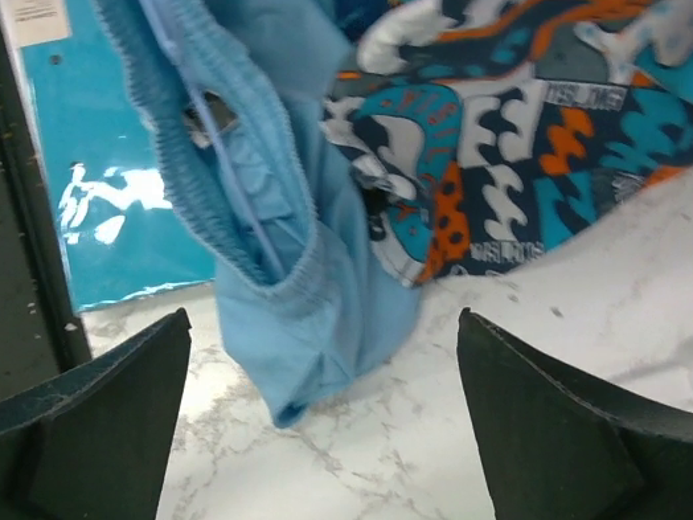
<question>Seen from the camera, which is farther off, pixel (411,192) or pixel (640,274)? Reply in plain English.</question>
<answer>Between pixel (411,192) and pixel (640,274), the greater distance from the camera belongs to pixel (640,274).</answer>
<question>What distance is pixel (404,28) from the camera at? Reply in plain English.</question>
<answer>Pixel (404,28) appears at a camera distance of 19.9 centimetres.</answer>
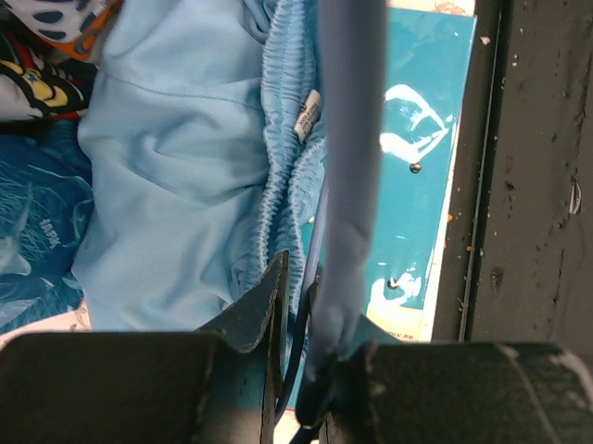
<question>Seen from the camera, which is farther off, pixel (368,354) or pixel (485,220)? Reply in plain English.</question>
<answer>Between pixel (368,354) and pixel (485,220), the greater distance from the camera belongs to pixel (485,220).</answer>
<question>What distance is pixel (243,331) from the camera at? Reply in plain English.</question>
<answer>Pixel (243,331) appears at a camera distance of 7.8 centimetres.</answer>
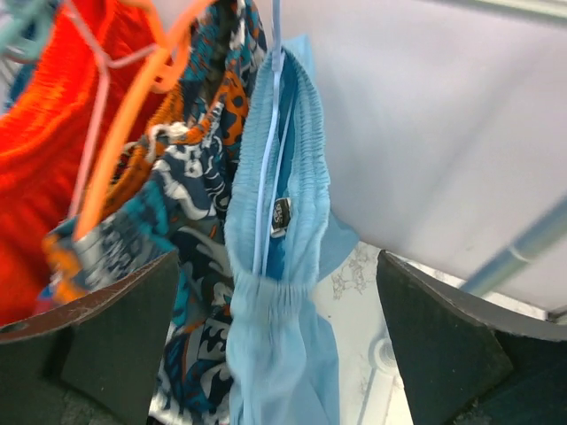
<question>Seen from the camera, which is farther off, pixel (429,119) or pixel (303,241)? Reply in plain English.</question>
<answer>Between pixel (429,119) and pixel (303,241), the greater distance from the camera belongs to pixel (429,119).</answer>
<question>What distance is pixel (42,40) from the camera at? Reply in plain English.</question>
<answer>Pixel (42,40) appears at a camera distance of 26.4 centimetres.</answer>
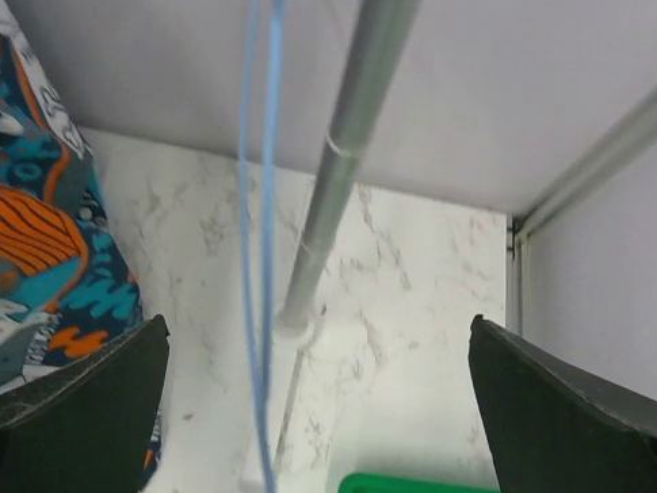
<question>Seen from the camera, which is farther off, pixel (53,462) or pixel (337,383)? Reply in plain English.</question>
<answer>Between pixel (53,462) and pixel (337,383), the greater distance from the camera belongs to pixel (337,383).</answer>
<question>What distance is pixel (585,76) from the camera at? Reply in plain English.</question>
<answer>Pixel (585,76) appears at a camera distance of 49.5 centimetres.</answer>
